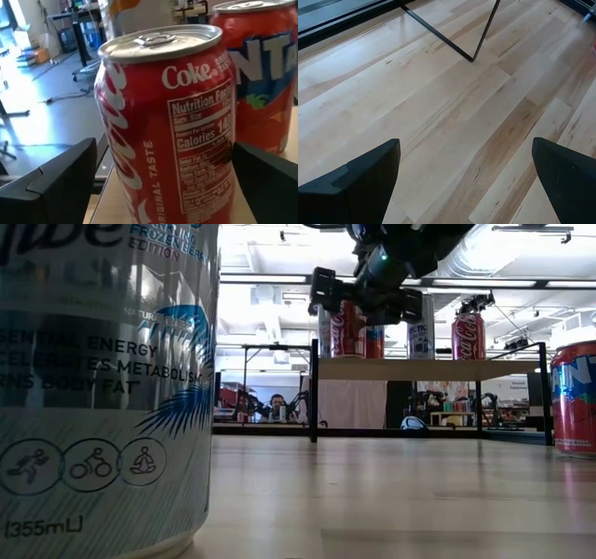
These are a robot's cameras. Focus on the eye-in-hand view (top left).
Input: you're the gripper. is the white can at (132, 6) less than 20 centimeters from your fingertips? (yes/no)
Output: Yes
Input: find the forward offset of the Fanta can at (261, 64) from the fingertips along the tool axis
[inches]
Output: Around 2.4 inches
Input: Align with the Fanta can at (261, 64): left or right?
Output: Right
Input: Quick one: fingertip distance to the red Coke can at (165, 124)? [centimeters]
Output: Around 2.7 centimeters
